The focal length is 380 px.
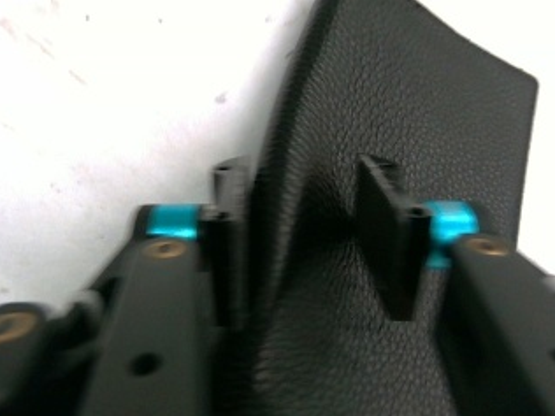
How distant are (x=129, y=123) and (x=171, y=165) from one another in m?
0.017

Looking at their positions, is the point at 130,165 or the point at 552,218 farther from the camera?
the point at 552,218

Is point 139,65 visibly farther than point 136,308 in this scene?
Yes

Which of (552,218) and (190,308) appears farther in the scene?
(552,218)

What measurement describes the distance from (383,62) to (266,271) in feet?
0.250

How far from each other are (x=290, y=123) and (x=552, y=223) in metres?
0.133

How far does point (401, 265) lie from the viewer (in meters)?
0.084

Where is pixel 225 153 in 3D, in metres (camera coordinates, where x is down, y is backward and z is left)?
(-0.017, -0.120, 0.016)

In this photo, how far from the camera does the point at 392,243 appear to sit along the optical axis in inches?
3.32

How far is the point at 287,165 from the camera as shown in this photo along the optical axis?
9.9 centimetres

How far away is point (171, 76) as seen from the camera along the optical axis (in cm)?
12.0

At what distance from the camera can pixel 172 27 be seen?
4.88 inches

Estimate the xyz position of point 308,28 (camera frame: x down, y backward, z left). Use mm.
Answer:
(-56, -120, -10)

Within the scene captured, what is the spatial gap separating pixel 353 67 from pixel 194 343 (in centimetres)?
9.3

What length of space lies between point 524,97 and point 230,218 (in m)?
0.133

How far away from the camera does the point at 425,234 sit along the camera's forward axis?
8.0 cm

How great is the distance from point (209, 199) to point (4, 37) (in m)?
0.073

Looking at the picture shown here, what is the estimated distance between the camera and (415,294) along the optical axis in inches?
3.36

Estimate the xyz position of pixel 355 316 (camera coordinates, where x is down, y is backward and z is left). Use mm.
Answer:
(29, -102, -21)

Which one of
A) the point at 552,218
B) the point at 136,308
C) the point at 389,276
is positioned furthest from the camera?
the point at 552,218

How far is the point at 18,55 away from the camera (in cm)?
10.6

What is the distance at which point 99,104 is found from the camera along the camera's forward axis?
0.110 meters

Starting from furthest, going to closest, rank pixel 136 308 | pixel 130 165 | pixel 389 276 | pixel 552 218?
pixel 552 218 > pixel 130 165 > pixel 389 276 > pixel 136 308
